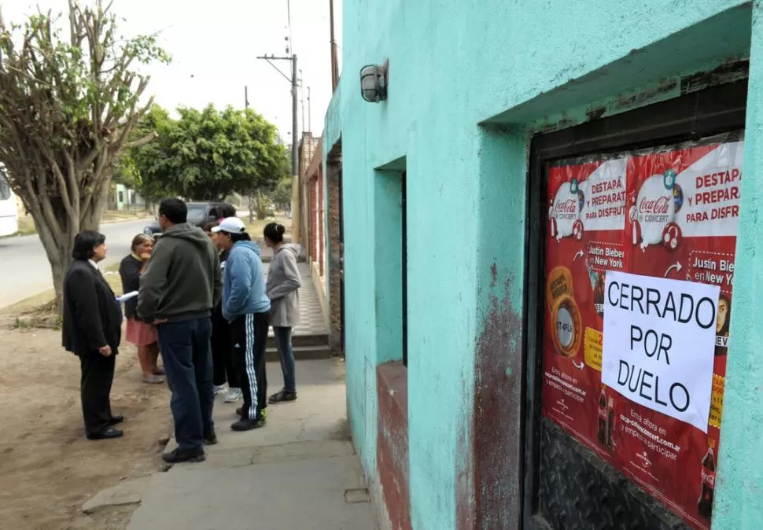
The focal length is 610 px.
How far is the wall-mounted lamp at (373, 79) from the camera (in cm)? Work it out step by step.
Edge pixels: (373, 64), (373, 102)
True span ≈ 20.0 cm
Span in pixels = 102 - 64 = 38 px
Distance from the camera = focal length · true span / span in pixels = 610 · 20.0 / 38 = 321.1 cm
